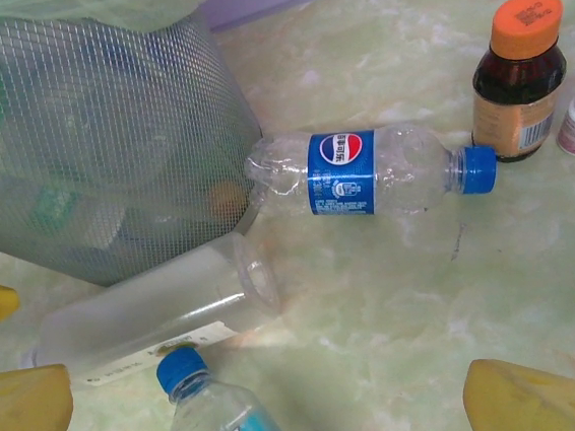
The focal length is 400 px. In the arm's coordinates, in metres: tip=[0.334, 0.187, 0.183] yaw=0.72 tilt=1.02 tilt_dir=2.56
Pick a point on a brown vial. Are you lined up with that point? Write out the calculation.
Brown vial: pixel (515, 78)
Where the gripper would land if lowered vertically: (384, 428)
Offset right in the picture: about 0.109 m
Offset up in the picture: about 0.156 m
Picture right, in the arm's axes = (cos(yaw), sin(yaw)) = (cos(0.72), sin(0.72)) = (0.752, 0.659)
Picture up, in the arm's axes = (-sin(yaw), cos(yaw)) = (-0.659, 0.752)
Move = offset right * picture right + offset up * picture up = 0.109 * (0.752, 0.659) + 0.156 * (-0.659, 0.752) = (-0.021, 0.189) m
Target = tip + move = (0.334, 0.187) + (-0.021, 0.189) = (0.313, 0.376) m
Length of the move = sqrt((-0.021)^2 + 0.189^2) = 0.190 m
Lined up (within 0.02 m)? 0.190 >= 0.02, so no
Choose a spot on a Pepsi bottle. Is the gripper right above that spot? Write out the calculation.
Pepsi bottle: pixel (368, 169)
Where the gripper would land if lowered vertically: (384, 428)
Offset right in the picture: about 0.024 m, after correcting for the viewing angle (in raw pixels, the point is left of the landing spot)
Offset up in the picture: about 0.138 m
Picture right, in the arm's axes = (cos(yaw), sin(yaw)) = (cos(0.72), sin(0.72)) = (0.752, 0.659)
Picture up, in the arm's axes = (-sin(yaw), cos(yaw)) = (-0.659, 0.752)
Move = offset right * picture right + offset up * picture up = 0.024 * (0.752, 0.659) + 0.138 * (-0.659, 0.752) = (-0.073, 0.120) m
Target = tip + move = (0.334, 0.187) + (-0.073, 0.120) = (0.261, 0.307) m
Length of the move = sqrt((-0.073)^2 + 0.120^2) = 0.140 m
Lined up (within 0.02 m)? 0.140 >= 0.02, so no
